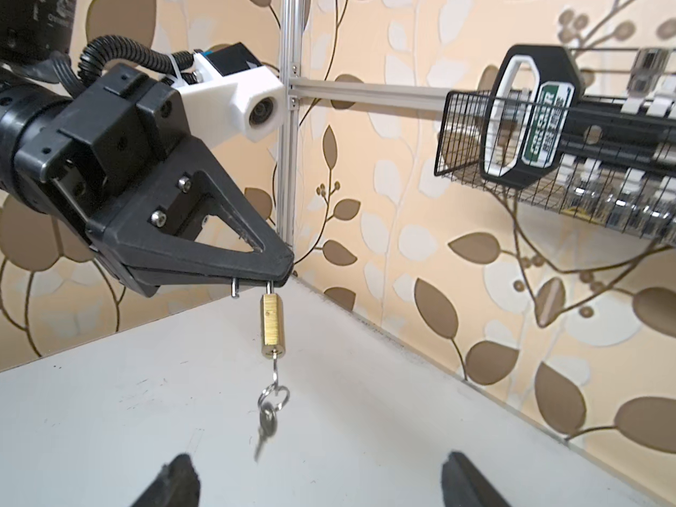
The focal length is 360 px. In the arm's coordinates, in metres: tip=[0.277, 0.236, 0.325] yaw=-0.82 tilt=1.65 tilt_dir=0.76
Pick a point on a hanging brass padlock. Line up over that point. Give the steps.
Hanging brass padlock: at (272, 324)
Going straight down, the gripper lands: below the picture
Error right in the picture ≈ -0.020 m
Error up in the picture ≈ 0.078 m
Picture right, in the arm's axes = (cos(yaw), sin(yaw)) = (cos(-0.82), sin(-0.82)) = (0.682, -0.731)
Picture up, in the arm's axes = (-sin(yaw), cos(yaw)) = (0.731, 0.682)
Move = error right * picture right + error up * picture up = -0.020 * (0.682, -0.731) + 0.078 * (0.731, 0.682) = (0.043, 0.068) m
New position = tip + move = (0.277, 0.236) + (0.043, 0.068) = (0.320, 0.304) m
Distance to move = sqrt(0.043^2 + 0.068^2) = 0.080 m
Lined up to begin with (within 0.02 m)? 0.080 >= 0.02, so no
